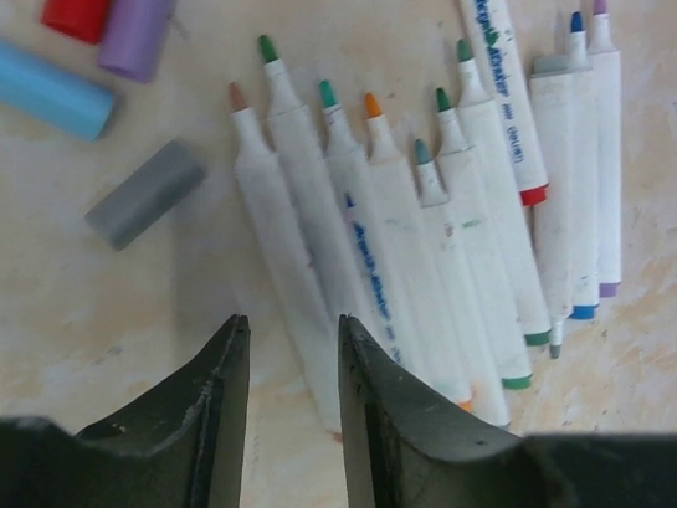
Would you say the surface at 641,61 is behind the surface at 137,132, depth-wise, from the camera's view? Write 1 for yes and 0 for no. 1
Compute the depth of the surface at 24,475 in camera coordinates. 30 millimetres
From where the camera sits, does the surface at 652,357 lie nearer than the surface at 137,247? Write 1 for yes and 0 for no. 0
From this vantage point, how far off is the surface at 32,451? 31 millimetres
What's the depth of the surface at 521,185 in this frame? 188 millimetres
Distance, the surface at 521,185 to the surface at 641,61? 86 millimetres
